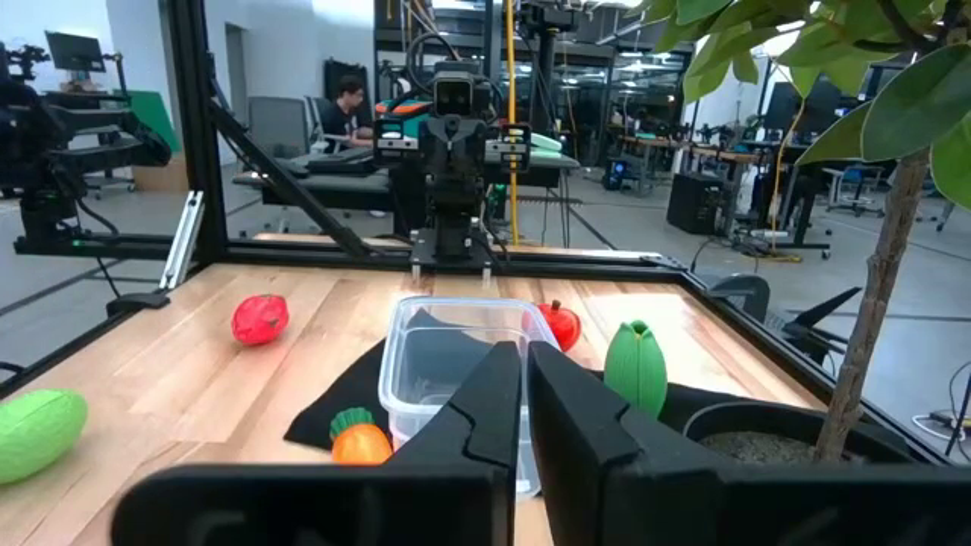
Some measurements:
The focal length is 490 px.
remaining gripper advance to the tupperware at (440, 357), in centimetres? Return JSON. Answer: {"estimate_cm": 29.0}
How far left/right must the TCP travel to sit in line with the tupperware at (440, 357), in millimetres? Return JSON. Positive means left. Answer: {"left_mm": 48}
